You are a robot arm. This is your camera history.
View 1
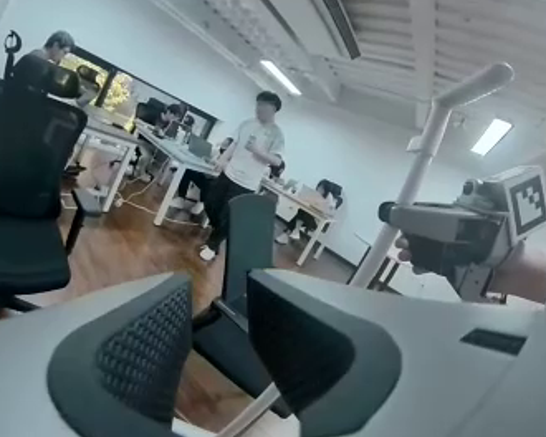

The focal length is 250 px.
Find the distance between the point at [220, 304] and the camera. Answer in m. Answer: I'd say 0.87 meters.
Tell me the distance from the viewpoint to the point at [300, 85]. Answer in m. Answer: Roughly 4.55 meters from the viewpoint.
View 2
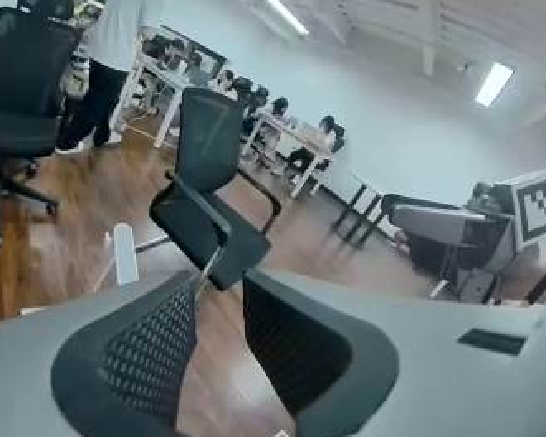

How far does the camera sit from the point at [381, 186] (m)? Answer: Approximately 4.28 meters.
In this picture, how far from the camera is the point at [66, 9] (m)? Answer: Roughly 0.76 meters from the viewpoint.
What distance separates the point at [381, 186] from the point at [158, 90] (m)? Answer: Around 3.94 meters.
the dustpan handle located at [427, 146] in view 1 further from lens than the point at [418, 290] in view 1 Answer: No
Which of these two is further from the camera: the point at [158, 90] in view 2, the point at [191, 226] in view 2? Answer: The point at [158, 90] in view 2 is the farther one.
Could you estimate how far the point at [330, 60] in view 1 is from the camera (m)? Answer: Estimated at 3.69 meters.
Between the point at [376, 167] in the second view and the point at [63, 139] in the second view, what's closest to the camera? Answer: It's the point at [63, 139] in the second view.
